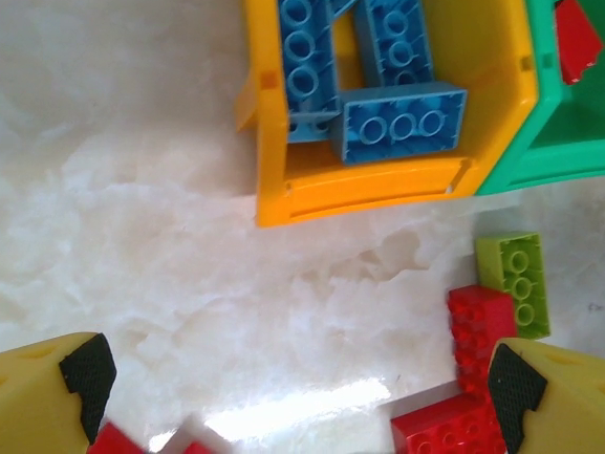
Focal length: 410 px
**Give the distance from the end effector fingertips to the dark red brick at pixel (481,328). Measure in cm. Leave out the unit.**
17.4

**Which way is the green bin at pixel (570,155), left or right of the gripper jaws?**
right

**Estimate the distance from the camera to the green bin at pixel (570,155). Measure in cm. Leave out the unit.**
22.5

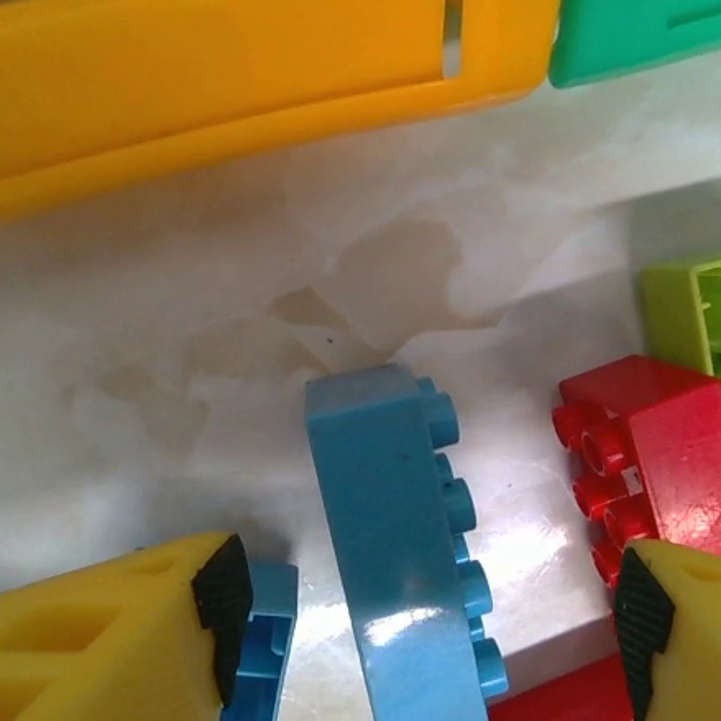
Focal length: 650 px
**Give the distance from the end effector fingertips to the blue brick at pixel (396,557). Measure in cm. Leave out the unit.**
1.4

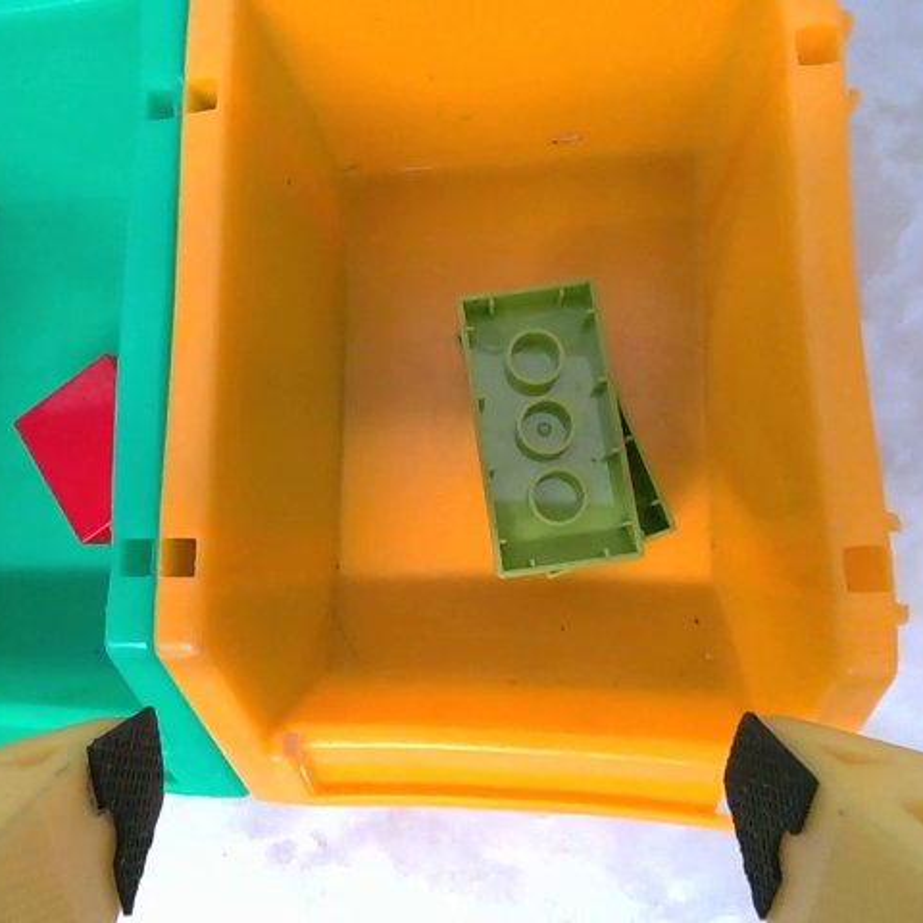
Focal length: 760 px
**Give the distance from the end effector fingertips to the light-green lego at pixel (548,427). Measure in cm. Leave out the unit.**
9.3

